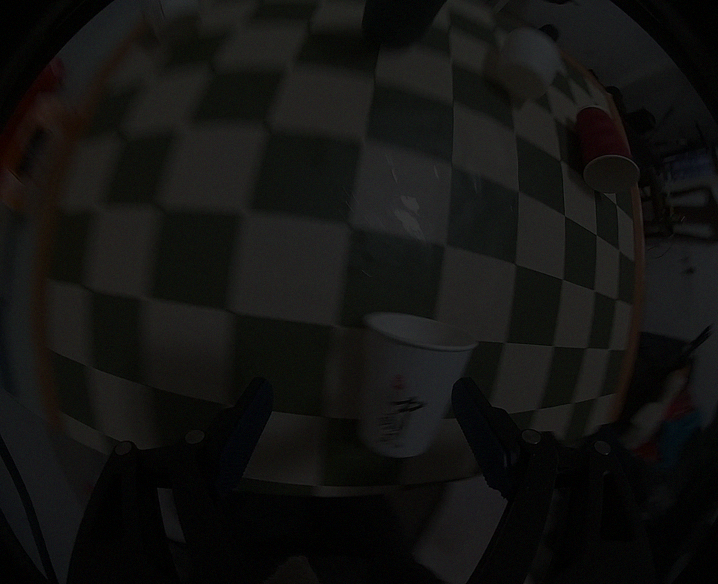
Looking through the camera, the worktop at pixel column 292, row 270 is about 19.3 cm away.
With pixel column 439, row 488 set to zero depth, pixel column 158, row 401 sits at -5.3 cm.
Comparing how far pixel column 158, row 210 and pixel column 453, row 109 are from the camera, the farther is pixel column 453, row 109.
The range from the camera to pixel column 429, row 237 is 20.9 cm.
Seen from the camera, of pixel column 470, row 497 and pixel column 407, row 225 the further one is pixel column 470, row 497.
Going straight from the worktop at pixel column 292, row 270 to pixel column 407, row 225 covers 9.3 cm.
